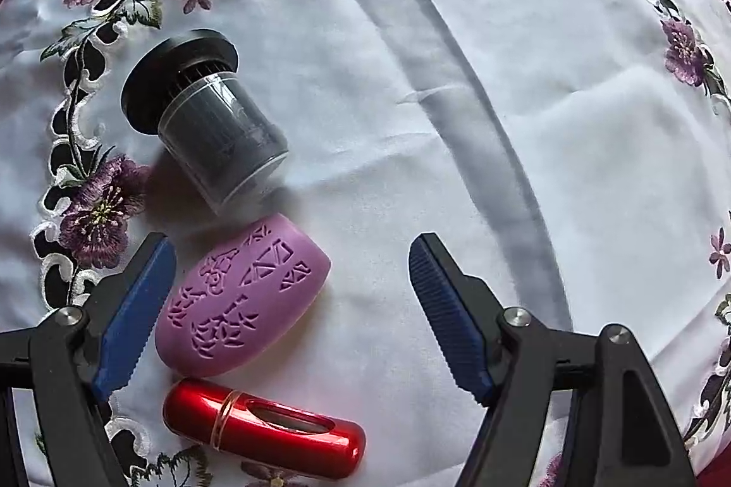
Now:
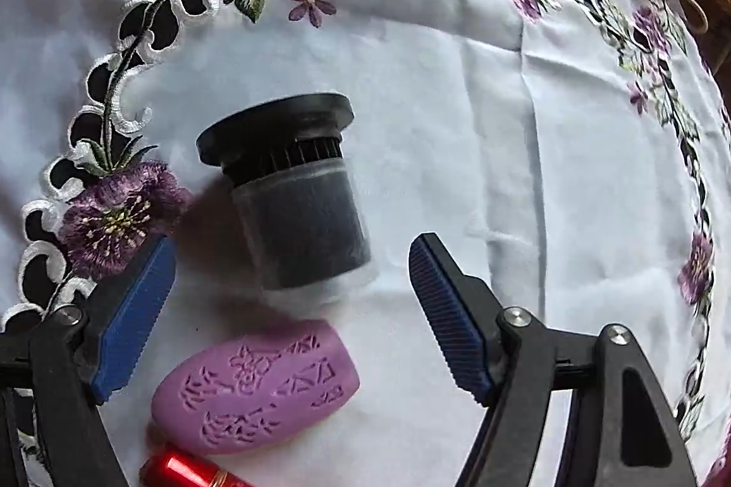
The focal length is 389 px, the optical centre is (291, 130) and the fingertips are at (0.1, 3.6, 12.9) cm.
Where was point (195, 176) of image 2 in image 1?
[147, 153]
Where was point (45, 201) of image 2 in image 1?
[45, 222]
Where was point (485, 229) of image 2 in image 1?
[412, 93]
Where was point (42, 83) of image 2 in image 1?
[20, 144]
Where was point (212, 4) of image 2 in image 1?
[121, 28]
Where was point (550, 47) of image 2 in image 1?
out of view
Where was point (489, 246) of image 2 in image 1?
[422, 105]
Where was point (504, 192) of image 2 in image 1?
[417, 57]
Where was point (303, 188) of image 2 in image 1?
[197, 103]
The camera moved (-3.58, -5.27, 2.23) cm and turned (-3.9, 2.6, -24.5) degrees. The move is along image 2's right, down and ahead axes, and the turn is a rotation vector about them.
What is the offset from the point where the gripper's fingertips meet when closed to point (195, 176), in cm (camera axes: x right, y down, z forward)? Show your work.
In image 1: (147, 153)
Lens distortion: small
Corrected for the turn = (147, 153) rotated by (3.9, -2.6, 24.5) degrees = (136, 61)
Disparity in y = 61 - 176 = -115 px
Pixels from centre = 61 - 130 = -69 px
Depth = (focal length × move down - pixels from centre × move ahead) / disparity = (389 × (-5.27) - (-69) × 2.23) / (-115) = (-2050.03 - (-153.87)) / (-115) = -1896.16 / (-115) = 16.5 cm
Right of the camera = (x - centre x) × depth / focal length = (195 - 291) × 16.5 / 389 = -4.1 cm
Down from the camera = (y - centre y) × depth / focal length = (176 - 130) × 16.5 / 389 = 2.0 cm
From the fingertips = (right, down, depth) - fingertips = (-4.1, 2.0, 16.5) - (0.1, 3.6, 12.9) = (-4.2, -1.6, 3.6) cm
Between the fingers? no
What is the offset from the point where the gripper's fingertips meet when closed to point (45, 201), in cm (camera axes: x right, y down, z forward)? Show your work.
In image 1: (45, 222)
Lens distortion: too large to triangulate
Depth by eye ≈ 14.3 cm
Right of the camera ≈ -10.7 cm
Down from the camera ≈ 3.1 cm
From the fingertips = (right, down, depth) - fingertips = (-10.7, 3.1, 14.3) - (0.1, 3.6, 12.9) = (-10.8, -0.5, 1.4) cm
Between the fingers? no
